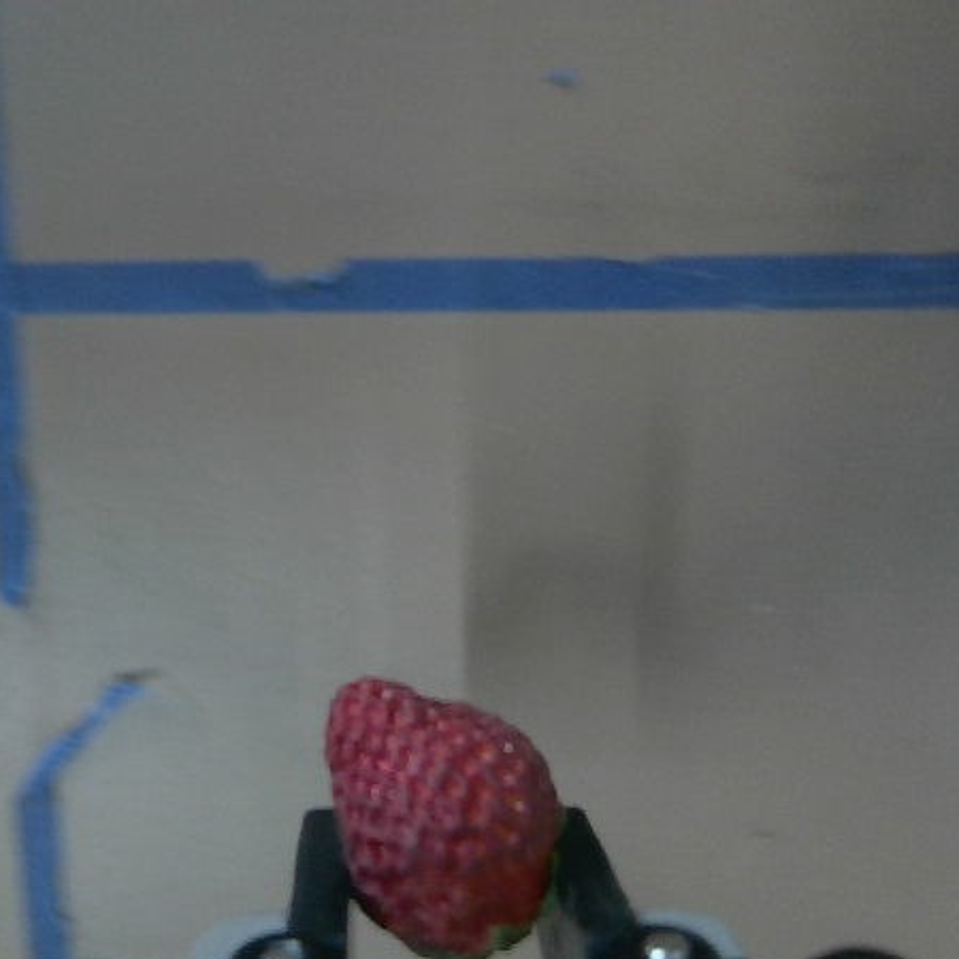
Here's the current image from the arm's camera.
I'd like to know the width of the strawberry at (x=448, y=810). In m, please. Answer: About 0.030 m.
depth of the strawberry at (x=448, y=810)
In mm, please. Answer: About 128 mm.
